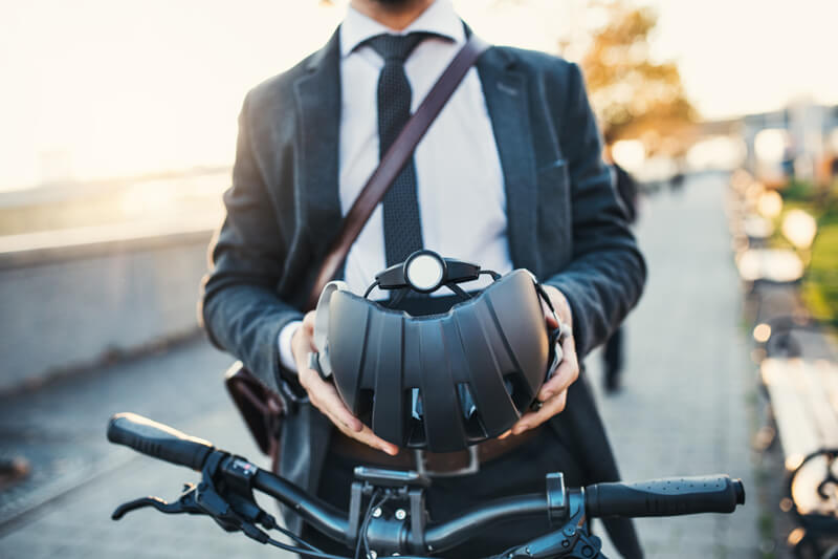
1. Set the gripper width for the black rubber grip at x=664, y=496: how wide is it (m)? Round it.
Close to 0.03 meters.
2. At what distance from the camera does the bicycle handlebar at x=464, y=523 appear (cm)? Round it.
It's 103 centimeters away.
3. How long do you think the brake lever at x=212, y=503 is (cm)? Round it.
Roughly 16 centimeters.
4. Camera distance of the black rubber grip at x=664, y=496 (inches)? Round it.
Depth: 38 inches.
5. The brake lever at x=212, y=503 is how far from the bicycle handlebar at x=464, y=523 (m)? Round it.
0.27 meters or so.
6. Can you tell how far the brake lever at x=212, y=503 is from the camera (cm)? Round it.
Around 109 centimeters.
